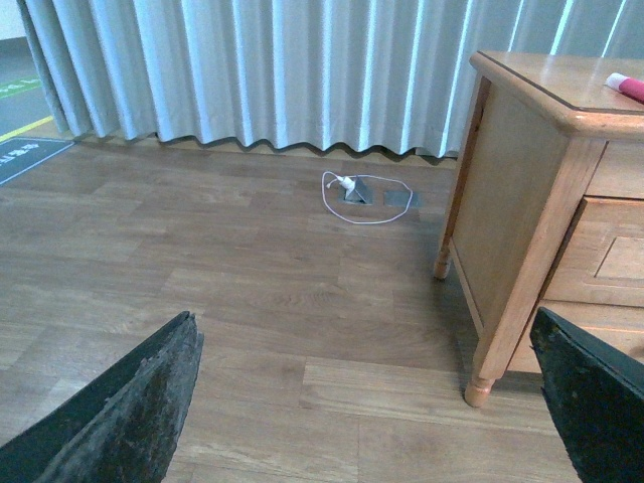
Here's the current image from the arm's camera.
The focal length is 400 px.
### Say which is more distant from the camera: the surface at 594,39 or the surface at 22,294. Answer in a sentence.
I'd go with the surface at 594,39.

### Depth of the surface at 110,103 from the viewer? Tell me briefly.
1.68 m.

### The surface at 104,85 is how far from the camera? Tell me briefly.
Estimated at 1.63 m.

